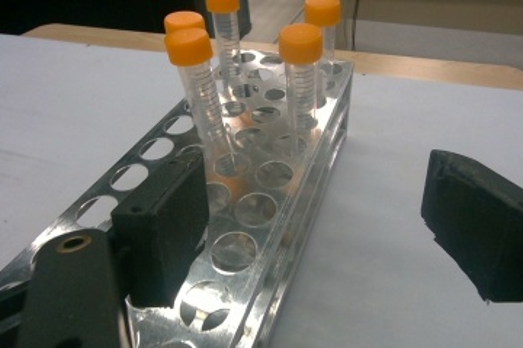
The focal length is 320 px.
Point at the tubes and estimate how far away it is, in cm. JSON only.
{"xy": [192, 50], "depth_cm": 14.5}
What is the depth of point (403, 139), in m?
0.29
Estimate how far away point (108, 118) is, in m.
0.33
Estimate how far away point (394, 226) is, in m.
0.23
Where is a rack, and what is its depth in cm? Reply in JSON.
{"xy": [257, 209], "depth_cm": 14.5}
